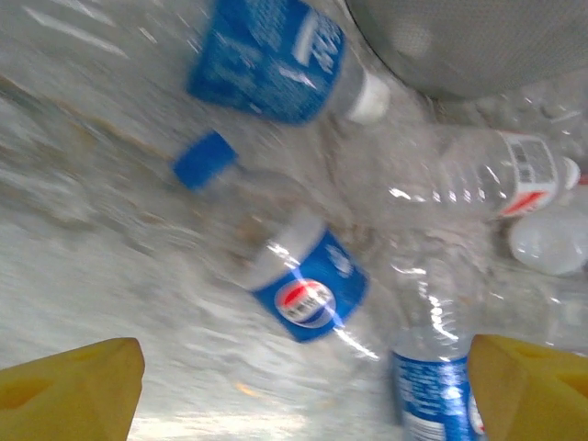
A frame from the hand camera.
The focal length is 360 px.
Q: Let me know the depth of the white-capped blue-label bottle near (276, 56). No need to be exact. Say it as you would aloud.
A: One hundred seventy millimetres.
Q: What's the depth to the blue-capped Pepsi bottle near (299, 290)? No need to be exact. Say it as you would aloud.
A: One hundred seventy-three millimetres.
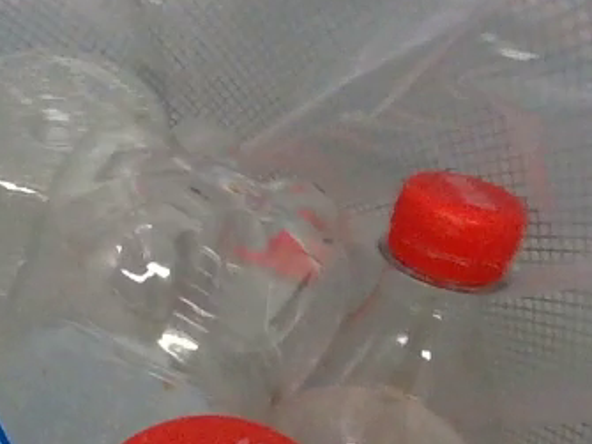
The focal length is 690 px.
Q: Let me know the depth of pixel (94, 133). No need to be exact. Say it as you would aloud.
A: One hundred seventy-nine millimetres.
Q: What's the depth to pixel (59, 73)? No need to be exact. Say it as you would aloud.
A: One hundred eighty-two millimetres.
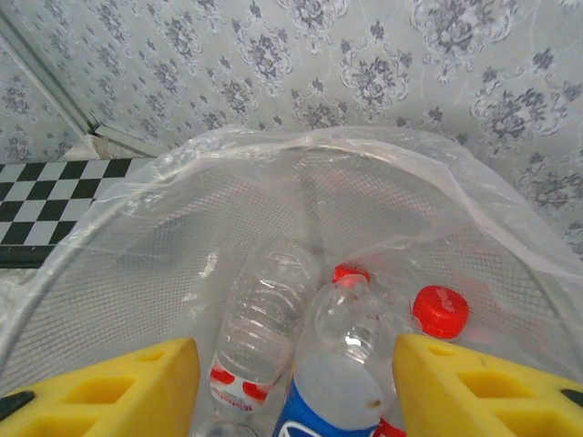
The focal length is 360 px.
Q: Let me know the depth of the bin near (273, 150). No need to be exact. Say it as you would aloud.
A: Two hundred five millimetres.
Q: What's the depth to the blue-labelled bottle near (342, 386)? No need to be exact. Say it as you would aloud.
A: One hundred eighty millimetres.
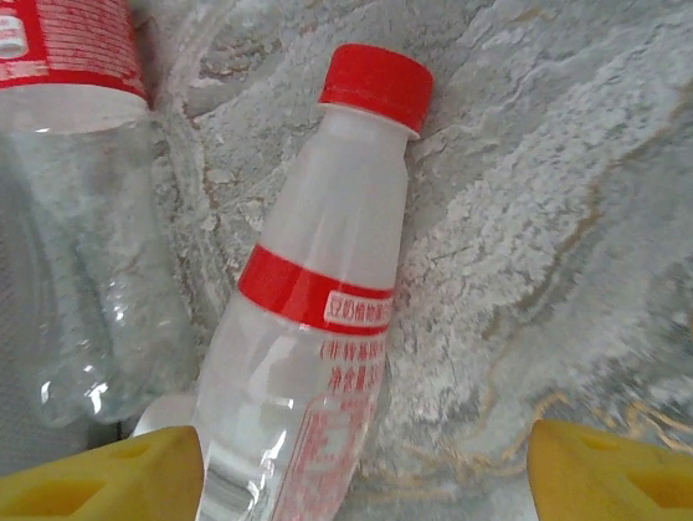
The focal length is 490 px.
Q: Let me know the depth of the red-capped bottle near (322, 326). No need to be exact. Say it as you would aloud.
A: One hundred twenty-six millimetres.
Q: What's the depth to pixel (436, 24)? No need to be exact. Say it as you would aloud.
A: One hundred forty-four millimetres.
